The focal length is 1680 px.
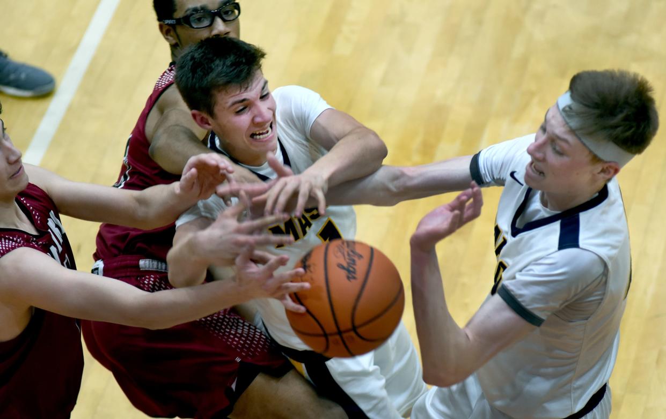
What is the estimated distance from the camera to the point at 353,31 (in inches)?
507

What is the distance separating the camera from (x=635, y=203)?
1074 cm

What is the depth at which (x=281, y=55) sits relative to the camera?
41.7 ft

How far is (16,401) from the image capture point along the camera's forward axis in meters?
7.33

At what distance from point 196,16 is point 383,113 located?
3605 mm

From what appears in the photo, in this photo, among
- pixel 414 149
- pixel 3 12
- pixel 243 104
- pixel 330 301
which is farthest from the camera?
pixel 3 12

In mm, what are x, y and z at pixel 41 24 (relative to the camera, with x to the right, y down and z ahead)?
(-2340, -1485, 13523)

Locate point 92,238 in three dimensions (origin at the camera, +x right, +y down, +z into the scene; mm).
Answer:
(-1616, 193, 11297)

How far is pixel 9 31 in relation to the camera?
13453 millimetres

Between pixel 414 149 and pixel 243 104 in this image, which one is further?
pixel 414 149

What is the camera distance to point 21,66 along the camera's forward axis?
12.7 m

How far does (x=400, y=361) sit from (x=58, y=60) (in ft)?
19.0

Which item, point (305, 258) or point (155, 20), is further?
point (155, 20)

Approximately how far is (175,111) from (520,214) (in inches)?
89.0

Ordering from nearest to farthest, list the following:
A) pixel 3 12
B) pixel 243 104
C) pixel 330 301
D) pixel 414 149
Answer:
1. pixel 330 301
2. pixel 243 104
3. pixel 414 149
4. pixel 3 12

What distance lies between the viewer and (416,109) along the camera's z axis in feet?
39.1

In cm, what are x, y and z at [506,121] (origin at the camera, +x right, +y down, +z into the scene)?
(119, -61, 1159)

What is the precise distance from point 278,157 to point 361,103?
5.07 m

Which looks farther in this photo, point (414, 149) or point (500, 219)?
point (414, 149)

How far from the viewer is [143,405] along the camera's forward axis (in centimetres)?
807

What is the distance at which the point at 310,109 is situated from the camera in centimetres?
703

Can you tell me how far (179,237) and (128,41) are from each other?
6.96 m

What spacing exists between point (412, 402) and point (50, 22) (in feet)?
20.9
